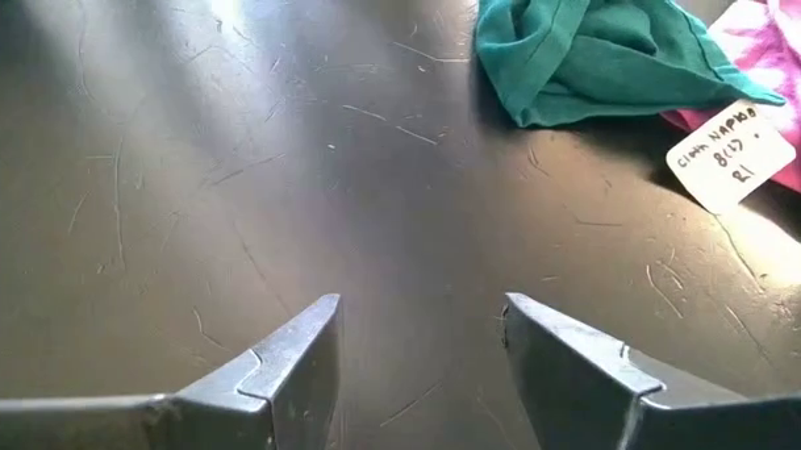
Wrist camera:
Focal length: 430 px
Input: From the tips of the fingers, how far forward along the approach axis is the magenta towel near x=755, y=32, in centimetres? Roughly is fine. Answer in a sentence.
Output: Along the tool axis, the magenta towel near x=755, y=32 sits beyond the tool tip by 16 cm.
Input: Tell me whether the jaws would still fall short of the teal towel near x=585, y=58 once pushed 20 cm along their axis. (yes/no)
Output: No.
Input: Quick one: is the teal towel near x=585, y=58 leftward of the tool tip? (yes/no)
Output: No.
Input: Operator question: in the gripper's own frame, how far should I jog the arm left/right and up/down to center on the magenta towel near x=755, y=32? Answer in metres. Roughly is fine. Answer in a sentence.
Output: Move the gripper 0.19 m to the right and 0.08 m up.
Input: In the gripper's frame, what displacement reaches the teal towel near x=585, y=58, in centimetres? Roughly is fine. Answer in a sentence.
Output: Move the gripper 8 cm to the right, 6 cm up and 11 cm forward.
